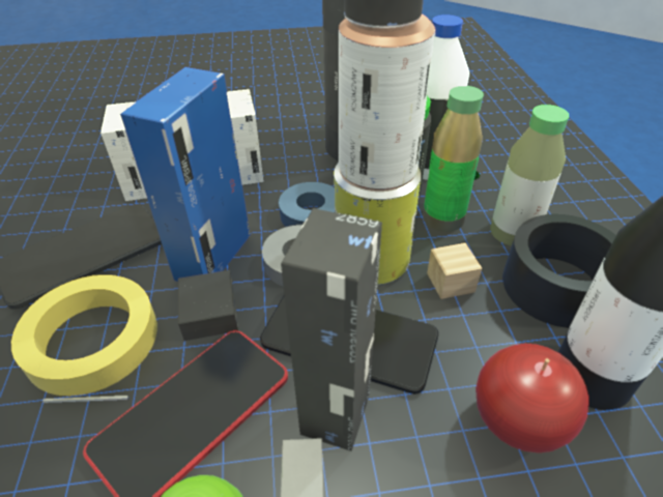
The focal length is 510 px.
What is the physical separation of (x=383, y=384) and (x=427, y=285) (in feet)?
0.393

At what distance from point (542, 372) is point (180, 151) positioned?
30.2 centimetres

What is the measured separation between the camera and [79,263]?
0.497 metres

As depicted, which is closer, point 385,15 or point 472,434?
point 385,15

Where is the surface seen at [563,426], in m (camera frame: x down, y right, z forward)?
(0.113, 0.147, 0.322)

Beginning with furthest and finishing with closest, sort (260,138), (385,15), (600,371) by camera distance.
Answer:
(260,138) → (600,371) → (385,15)

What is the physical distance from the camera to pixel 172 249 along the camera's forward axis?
1.493 feet

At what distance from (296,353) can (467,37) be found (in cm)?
82.0

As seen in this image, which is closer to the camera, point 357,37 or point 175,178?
point 357,37

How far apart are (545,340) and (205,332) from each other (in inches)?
11.49

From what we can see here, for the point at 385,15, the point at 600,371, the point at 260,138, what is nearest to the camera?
the point at 385,15

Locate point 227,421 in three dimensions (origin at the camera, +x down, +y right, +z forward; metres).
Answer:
(0.128, -0.077, 0.373)

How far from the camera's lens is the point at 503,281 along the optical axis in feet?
1.575

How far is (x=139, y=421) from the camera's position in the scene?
1.227ft

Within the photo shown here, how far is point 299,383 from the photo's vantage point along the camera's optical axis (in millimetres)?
323

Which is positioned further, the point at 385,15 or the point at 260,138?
the point at 260,138

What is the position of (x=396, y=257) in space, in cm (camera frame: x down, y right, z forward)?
(0.8, 5.9, 45.9)

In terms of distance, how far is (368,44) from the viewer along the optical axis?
328 millimetres

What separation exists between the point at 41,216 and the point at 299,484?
1.402ft

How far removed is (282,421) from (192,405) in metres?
0.070

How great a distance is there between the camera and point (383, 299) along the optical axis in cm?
46.9

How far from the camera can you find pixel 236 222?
49.9 cm

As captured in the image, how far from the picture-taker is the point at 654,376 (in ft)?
1.334
